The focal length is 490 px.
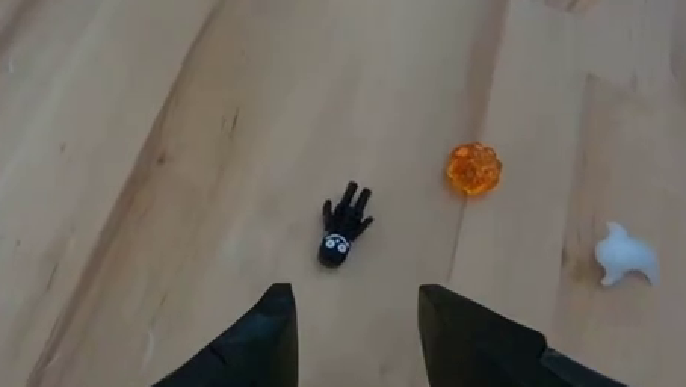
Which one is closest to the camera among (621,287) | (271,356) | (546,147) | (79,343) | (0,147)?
(271,356)

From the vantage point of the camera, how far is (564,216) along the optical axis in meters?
0.224

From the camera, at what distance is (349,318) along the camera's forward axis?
7.52 inches

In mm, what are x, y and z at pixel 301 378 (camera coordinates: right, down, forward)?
(-16, 70, 180)

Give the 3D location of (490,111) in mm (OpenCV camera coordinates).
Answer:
(70, -39, 239)

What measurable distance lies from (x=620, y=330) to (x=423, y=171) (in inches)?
4.20

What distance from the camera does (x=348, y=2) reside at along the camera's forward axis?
249 millimetres

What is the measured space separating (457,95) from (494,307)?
10.1 cm

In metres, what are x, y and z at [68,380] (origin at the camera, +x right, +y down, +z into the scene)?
(-0.098, 0.066, 0.166)

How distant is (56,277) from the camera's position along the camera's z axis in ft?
0.585

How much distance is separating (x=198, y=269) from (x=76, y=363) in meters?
0.054

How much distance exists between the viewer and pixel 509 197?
0.223m

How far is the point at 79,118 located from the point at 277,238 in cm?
9.8

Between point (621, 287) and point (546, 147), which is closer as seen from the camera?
point (621, 287)

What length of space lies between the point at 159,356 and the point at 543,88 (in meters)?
0.214

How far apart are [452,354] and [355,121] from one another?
15.3 cm

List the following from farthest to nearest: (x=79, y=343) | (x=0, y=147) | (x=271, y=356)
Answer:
(x=0, y=147)
(x=79, y=343)
(x=271, y=356)

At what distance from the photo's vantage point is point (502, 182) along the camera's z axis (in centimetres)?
22.5

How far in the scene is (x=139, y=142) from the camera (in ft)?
0.669

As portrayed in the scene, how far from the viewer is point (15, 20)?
0.709ft

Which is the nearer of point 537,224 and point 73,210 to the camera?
point 73,210

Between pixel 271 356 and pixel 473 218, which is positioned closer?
pixel 271 356

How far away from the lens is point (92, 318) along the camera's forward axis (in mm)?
175
